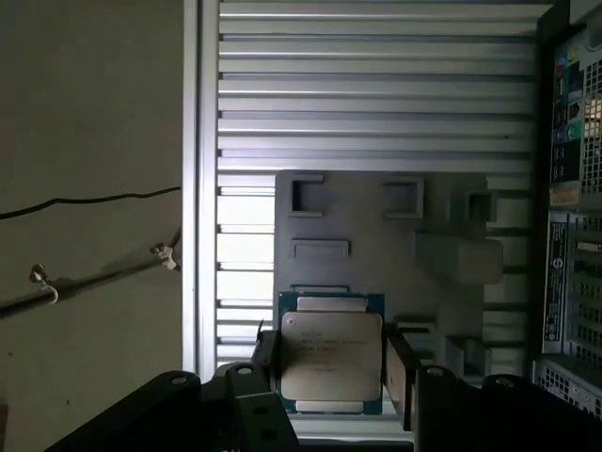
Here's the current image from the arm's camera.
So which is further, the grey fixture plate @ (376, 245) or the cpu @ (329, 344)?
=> the grey fixture plate
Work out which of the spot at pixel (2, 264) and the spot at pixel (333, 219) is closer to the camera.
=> the spot at pixel (333, 219)
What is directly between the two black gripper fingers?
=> A computer processor
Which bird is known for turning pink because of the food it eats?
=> The flamingo
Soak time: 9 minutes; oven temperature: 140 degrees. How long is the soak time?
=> 9 minutes
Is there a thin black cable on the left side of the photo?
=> Yes, a thin black cable runs in from the left edge.
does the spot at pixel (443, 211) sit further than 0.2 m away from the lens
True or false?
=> true
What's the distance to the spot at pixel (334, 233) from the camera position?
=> 0.382 m
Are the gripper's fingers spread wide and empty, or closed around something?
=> Closed around something
